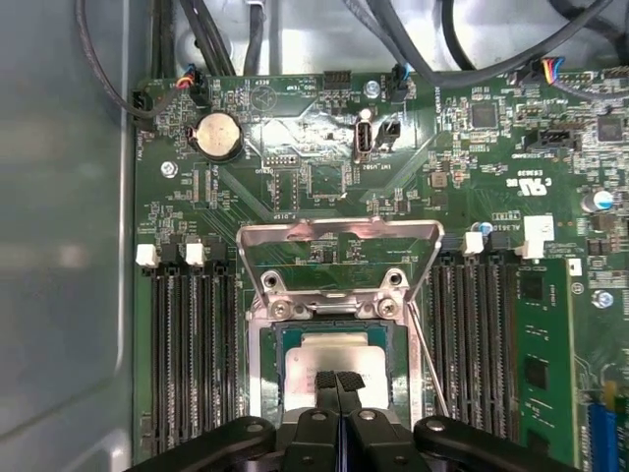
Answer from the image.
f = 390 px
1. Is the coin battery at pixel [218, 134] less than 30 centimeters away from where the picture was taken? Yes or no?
Yes.
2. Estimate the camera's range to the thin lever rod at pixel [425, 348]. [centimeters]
17.1
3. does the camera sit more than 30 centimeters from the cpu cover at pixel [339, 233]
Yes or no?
No.
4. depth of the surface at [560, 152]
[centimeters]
17.8
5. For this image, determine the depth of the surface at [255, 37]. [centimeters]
19.8
